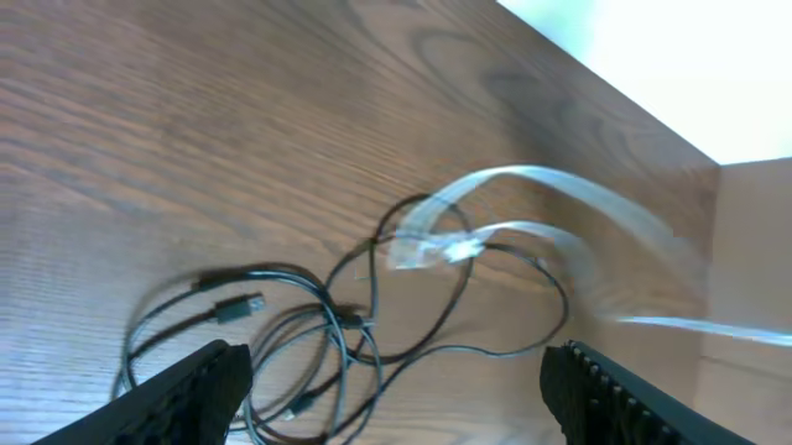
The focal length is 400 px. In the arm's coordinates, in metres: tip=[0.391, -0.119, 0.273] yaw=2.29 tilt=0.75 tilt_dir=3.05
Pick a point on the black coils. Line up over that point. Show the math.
Black coils: pixel (309, 329)
Spot straight below the gripper: (206, 271)
Offset right in the image ≈ 0.084 m
Offset up in the image ≈ -0.055 m
Image right, in the arm's axes = (cos(yaw), sin(yaw)) = (cos(2.29), sin(2.29)) = (-0.659, 0.752)
Image up, in the arm's axes = (-sin(yaw), cos(yaw)) = (-0.752, -0.659)
Move = offset right × image right + offset up × image up = 0.084 × (-0.659, 0.752) + (-0.055) × (-0.752, -0.659) = (-0.014, 0.099) m
New position = tip + move = (0.391, -0.119) + (-0.014, 0.099) = (0.377, -0.020) m
Distance to move = √((-0.014)² + 0.099²) = 0.100 m
Lined up before the move (within 0.02 m)? 0.100 ≥ 0.02, so no
